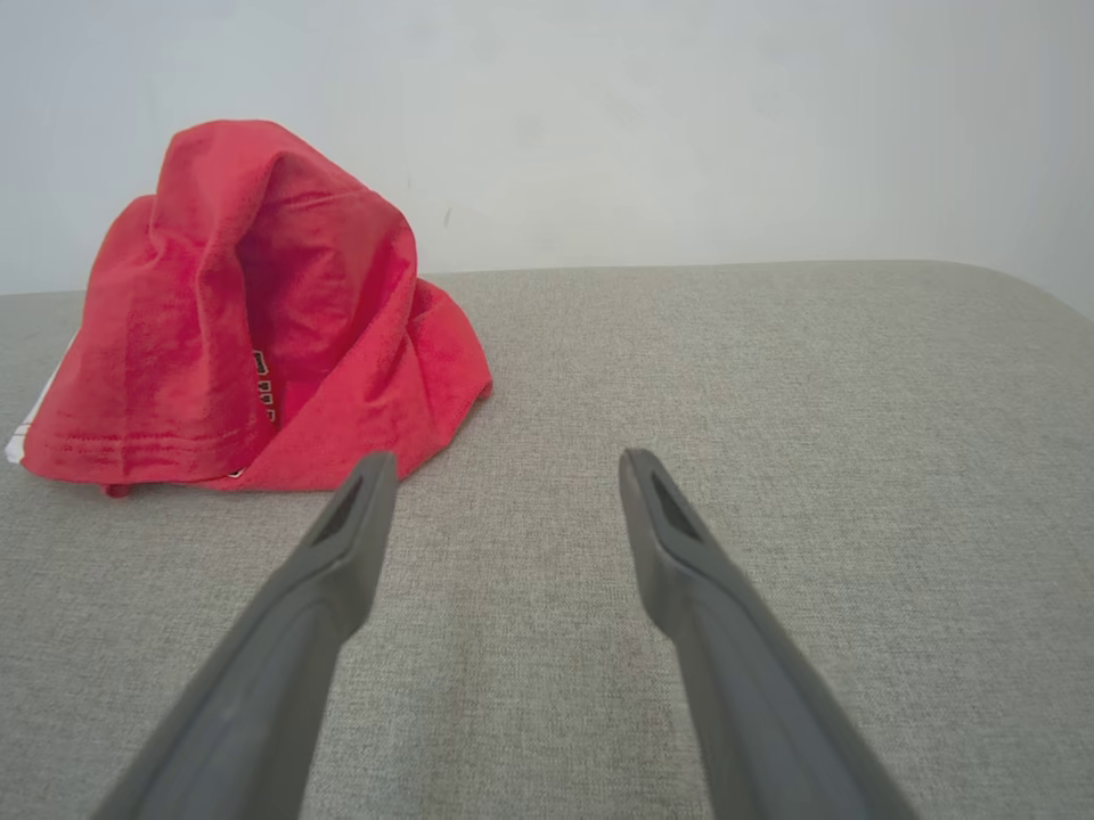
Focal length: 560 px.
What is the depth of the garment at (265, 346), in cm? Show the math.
Actual size ≈ 15.7 cm
Opposite edges: (92, 271), (457, 430)
Apparent size = √((457 − 92)² + (430 − 271)²) = 398 px
Depth = focal length × actual size / apparent size = 560 × 15.7 / 398 = 22.1 cm
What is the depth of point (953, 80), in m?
0.46
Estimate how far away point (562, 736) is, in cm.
15.9
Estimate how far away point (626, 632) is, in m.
0.18
